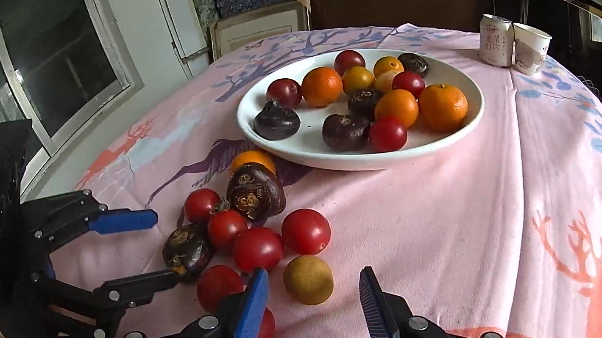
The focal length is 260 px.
How wide do my fingers need to spread to hold the olive-yellow fruit in centimetres? Roughly is fine. Answer: 3 cm.
If I'm looking through this camera, how far away is the olive-yellow fruit in centimetres? Roughly is fine. Answer: 13 cm.
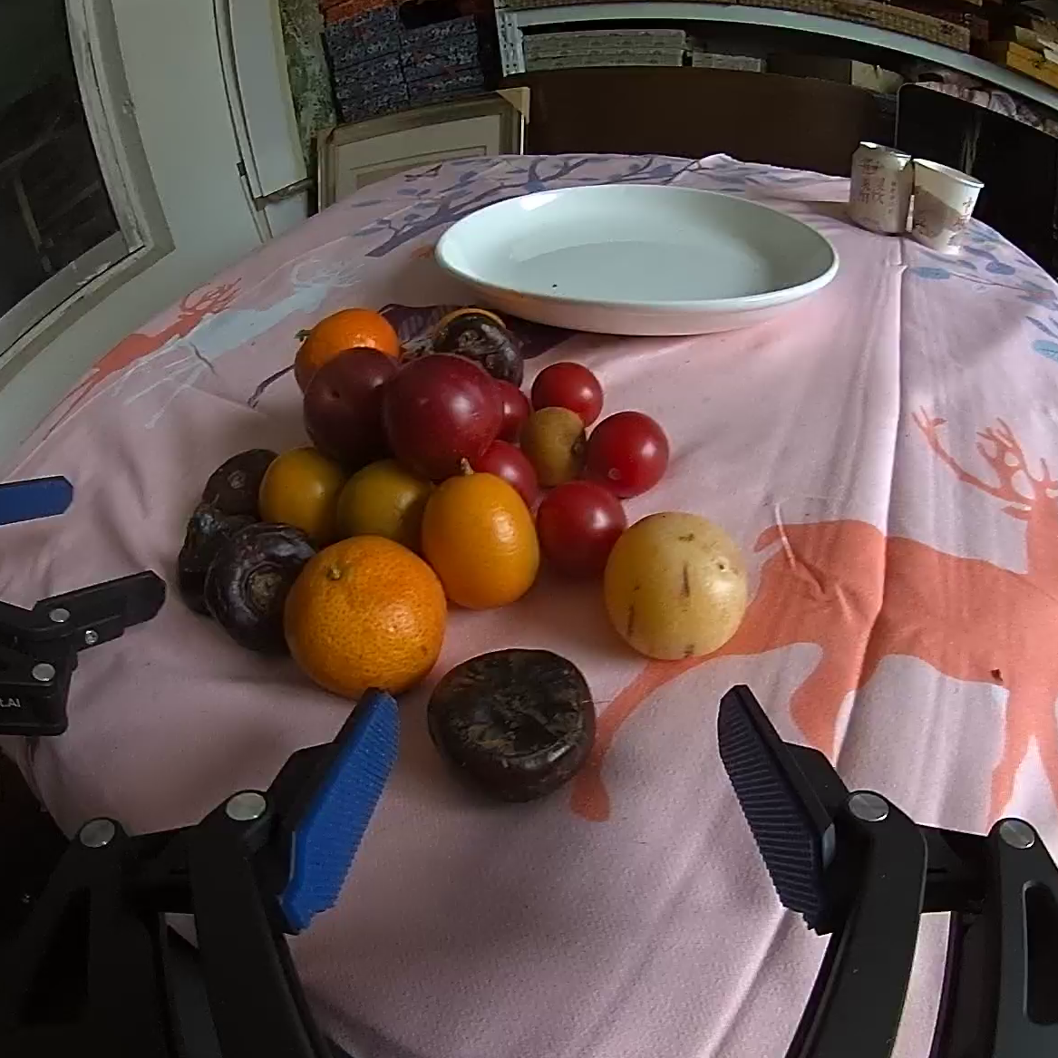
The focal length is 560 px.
How wide do my fingers need to spread to hold the pale yellow fruit in centimetres? Roughly is fine. Answer: 4 cm.
If I'm looking through this camera, how far away is the pale yellow fruit in centimetres? Roughly is fine. Answer: 14 cm.
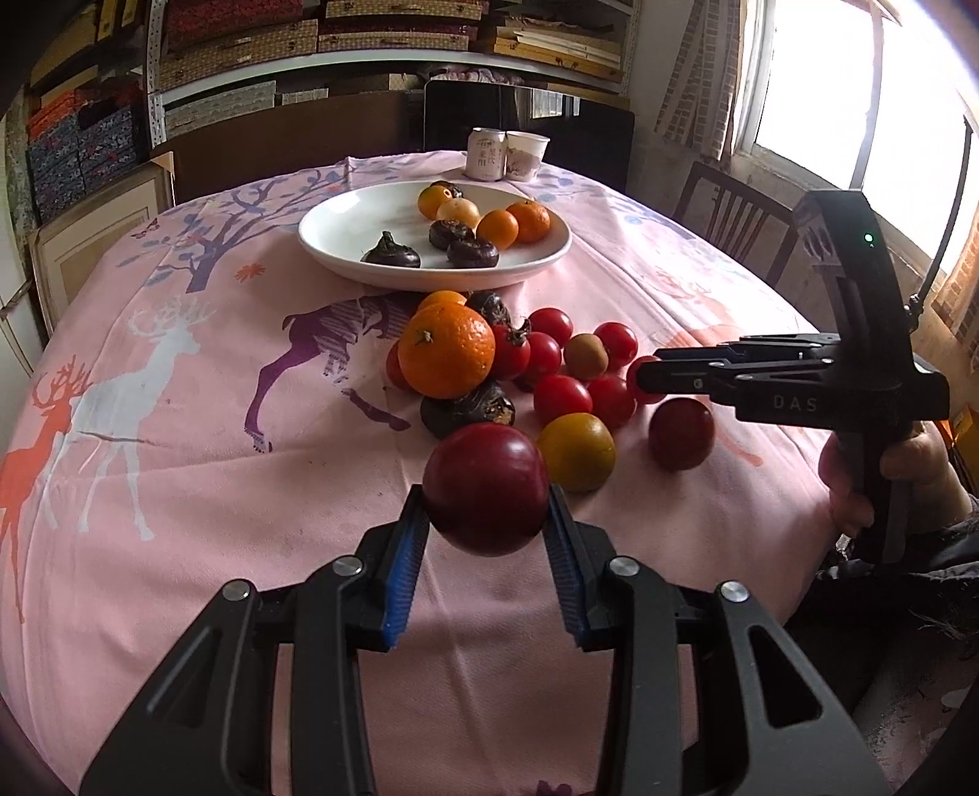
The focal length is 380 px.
How wide do my fingers need to spread to hold the dark red plum in centimetres? Roughly is fine. Answer: 4 cm.
If I'm looking through this camera, how far away is the white plate in centimetres? Roughly is fine. Answer: 32 cm.
